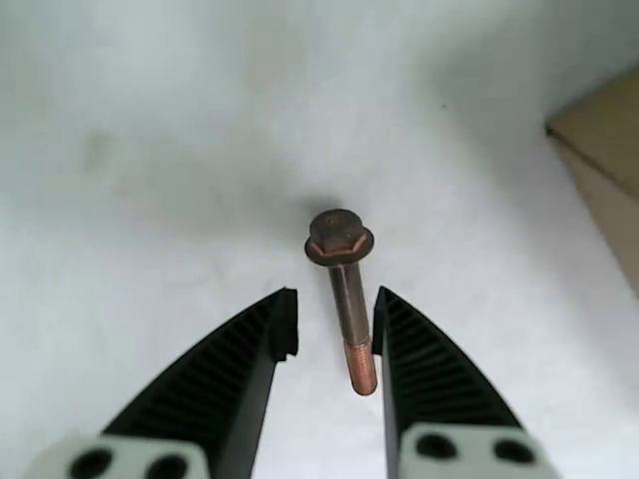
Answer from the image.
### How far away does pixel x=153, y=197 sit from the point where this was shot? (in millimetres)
148 millimetres.

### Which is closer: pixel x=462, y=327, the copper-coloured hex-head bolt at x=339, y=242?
The copper-coloured hex-head bolt at x=339, y=242.

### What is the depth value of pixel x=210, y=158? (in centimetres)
14.0 centimetres.

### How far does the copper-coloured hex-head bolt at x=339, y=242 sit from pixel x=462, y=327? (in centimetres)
6.3 centimetres.

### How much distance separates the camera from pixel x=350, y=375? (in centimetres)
16.8 centimetres.

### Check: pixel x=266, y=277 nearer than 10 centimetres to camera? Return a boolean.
False

